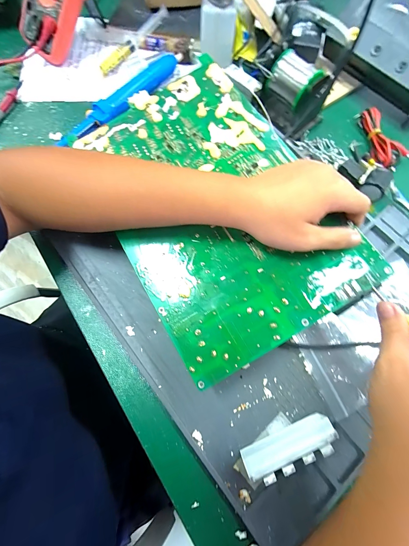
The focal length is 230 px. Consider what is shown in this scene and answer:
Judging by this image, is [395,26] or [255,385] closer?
[255,385]

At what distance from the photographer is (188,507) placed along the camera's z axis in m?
0.22

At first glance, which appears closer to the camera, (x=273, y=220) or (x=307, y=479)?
(x=273, y=220)

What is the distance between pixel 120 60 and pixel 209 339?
0.48m

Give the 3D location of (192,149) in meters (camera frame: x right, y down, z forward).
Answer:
(-0.014, -0.148, 0.270)

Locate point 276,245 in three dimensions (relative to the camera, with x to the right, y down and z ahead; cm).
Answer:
(6.7, -2.6, 20.9)

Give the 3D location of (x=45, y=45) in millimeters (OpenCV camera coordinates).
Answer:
(-257, -367, 364)

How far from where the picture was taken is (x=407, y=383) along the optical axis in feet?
0.56

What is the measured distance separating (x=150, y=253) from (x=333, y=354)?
237mm

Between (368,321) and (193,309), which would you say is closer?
(193,309)

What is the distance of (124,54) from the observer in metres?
0.38

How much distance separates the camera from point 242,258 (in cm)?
23.6

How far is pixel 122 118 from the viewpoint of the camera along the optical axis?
11.55 inches

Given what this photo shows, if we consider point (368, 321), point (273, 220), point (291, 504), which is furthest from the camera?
point (368, 321)

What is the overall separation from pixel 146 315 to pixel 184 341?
2.59 inches

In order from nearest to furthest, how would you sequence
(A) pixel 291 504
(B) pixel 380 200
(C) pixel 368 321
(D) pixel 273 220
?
(D) pixel 273 220 < (A) pixel 291 504 < (C) pixel 368 321 < (B) pixel 380 200

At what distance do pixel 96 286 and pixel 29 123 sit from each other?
0.29 m

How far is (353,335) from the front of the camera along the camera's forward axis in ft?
0.87

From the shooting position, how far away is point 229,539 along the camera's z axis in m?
0.21

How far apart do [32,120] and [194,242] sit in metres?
0.35

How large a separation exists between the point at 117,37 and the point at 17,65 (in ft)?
0.58

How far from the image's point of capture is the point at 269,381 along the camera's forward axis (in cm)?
25.0

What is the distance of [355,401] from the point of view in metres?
0.24
